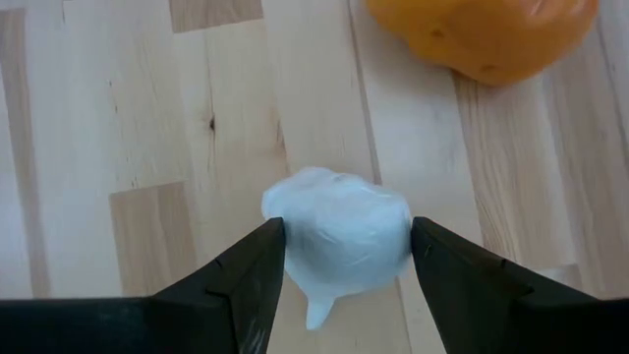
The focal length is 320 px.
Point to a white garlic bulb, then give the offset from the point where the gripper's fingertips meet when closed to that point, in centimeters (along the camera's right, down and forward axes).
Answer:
[338,231], offset (-0.4, -0.1, -0.5)

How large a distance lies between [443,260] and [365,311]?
0.261 ft

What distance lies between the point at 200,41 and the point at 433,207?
139 millimetres

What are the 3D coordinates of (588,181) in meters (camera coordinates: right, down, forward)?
(0.130, 0.001, 0.151)

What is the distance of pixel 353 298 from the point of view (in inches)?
5.91

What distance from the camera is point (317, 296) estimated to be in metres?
0.12

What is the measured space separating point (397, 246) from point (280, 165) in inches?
2.78

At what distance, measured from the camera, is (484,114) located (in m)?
0.15

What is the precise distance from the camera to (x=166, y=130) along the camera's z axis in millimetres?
155

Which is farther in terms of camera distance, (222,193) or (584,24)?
(222,193)

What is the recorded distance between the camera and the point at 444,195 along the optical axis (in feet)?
0.50

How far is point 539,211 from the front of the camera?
0.496 feet

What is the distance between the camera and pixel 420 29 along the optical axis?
122mm

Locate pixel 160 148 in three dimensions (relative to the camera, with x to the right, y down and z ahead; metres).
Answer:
(-0.076, -0.014, 0.155)

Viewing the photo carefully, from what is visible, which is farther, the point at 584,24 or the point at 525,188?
the point at 525,188

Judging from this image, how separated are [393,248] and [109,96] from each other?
0.495 feet

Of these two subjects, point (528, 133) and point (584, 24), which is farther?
point (528, 133)

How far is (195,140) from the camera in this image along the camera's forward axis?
154 mm
